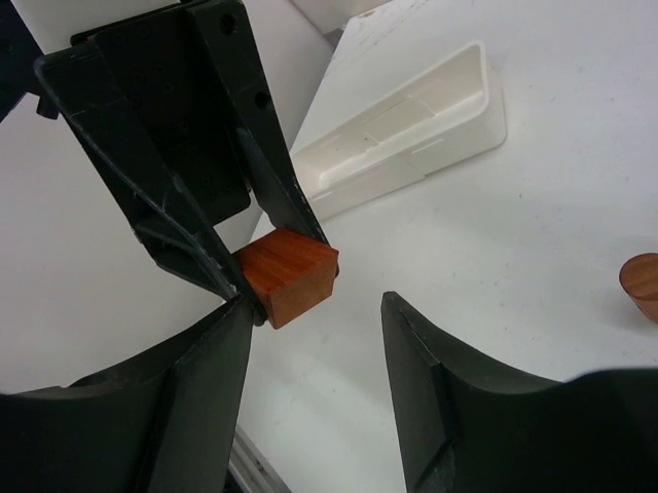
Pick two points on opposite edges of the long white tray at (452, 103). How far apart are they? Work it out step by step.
Real span: about 10.6 cm
Edges: (384, 97), (420, 179)
Span in pixels = sqrt((420 - 384)^2 + (179 - 97)^2) = 90 px
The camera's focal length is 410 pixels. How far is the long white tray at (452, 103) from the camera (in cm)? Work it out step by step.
Distance from the camera = focal length * real span / span in pixels = 410 * 10.6 / 90 = 48.3 cm
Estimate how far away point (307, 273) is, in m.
0.14
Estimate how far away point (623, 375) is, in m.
0.03
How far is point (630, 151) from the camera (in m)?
0.31
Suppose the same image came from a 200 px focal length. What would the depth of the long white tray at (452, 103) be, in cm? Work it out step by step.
Distance from the camera = focal length * real span / span in pixels = 200 * 10.6 / 90 = 23.6 cm
